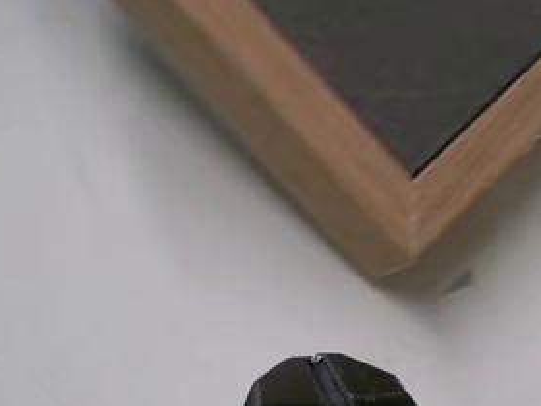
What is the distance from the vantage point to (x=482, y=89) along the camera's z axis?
14.1cm

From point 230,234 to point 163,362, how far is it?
0.102 feet

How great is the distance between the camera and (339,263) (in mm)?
156

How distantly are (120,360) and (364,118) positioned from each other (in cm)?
6.8

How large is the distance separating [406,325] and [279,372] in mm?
65

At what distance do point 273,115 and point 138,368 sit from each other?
5.8 cm

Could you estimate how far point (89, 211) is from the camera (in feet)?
0.563

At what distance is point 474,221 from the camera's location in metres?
0.158

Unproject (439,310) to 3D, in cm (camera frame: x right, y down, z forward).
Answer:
(3.3, 2.1, 14.9)

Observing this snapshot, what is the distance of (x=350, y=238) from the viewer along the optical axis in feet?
0.461

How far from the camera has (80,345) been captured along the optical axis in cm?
15.5

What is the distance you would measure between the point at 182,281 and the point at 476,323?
0.197ft

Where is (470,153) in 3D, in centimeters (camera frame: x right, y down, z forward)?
(3.5, -0.8, 13.7)

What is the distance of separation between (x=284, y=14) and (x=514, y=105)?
4.4 cm

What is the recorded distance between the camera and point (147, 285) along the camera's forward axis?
16.0 cm

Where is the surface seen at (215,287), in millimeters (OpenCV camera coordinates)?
(-12, 18, 158)

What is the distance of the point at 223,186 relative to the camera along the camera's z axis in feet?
0.554

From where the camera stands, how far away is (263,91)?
133 millimetres
